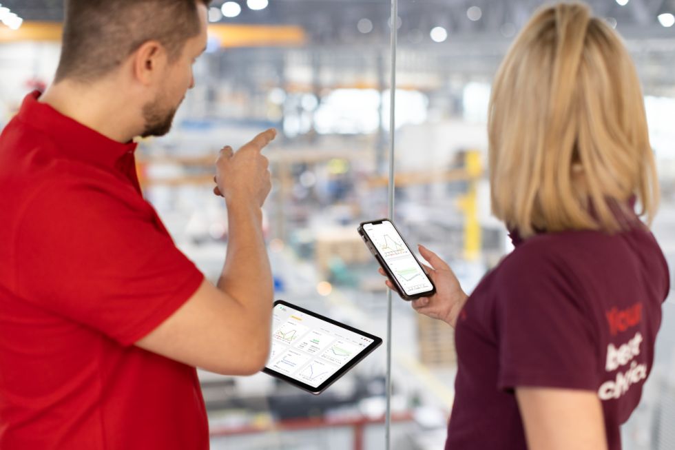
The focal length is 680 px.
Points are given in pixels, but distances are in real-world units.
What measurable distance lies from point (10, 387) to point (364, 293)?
11.4m

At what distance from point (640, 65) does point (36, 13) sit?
202 cm

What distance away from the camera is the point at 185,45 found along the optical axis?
0.96 m

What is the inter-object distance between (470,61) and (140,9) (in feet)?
29.5

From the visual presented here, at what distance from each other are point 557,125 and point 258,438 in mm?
6720

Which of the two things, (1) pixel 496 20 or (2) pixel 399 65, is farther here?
(1) pixel 496 20

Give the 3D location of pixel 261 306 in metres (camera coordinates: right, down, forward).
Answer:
(-0.11, 0.11, 0.94)

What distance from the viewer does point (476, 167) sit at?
11625mm

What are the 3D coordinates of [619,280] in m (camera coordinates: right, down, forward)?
(0.34, 0.07, 0.81)

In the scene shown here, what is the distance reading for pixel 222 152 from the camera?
113 centimetres

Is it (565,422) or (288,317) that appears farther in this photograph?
(288,317)

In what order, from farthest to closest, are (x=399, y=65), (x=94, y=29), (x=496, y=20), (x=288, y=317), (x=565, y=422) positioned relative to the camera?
1. (x=496, y=20)
2. (x=399, y=65)
3. (x=288, y=317)
4. (x=94, y=29)
5. (x=565, y=422)

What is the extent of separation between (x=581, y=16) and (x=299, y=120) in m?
9.20

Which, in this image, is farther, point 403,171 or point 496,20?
point 403,171

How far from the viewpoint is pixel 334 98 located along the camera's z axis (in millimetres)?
11141

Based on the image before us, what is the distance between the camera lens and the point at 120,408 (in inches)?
38.4

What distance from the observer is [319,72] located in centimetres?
1066

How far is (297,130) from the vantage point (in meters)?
10.7

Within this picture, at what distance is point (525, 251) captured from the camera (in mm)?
791

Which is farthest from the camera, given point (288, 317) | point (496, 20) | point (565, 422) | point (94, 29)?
point (496, 20)

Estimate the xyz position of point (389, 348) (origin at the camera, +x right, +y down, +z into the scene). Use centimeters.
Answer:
(11, 27, 148)

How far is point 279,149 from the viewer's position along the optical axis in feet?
37.3

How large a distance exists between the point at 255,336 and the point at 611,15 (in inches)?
65.3
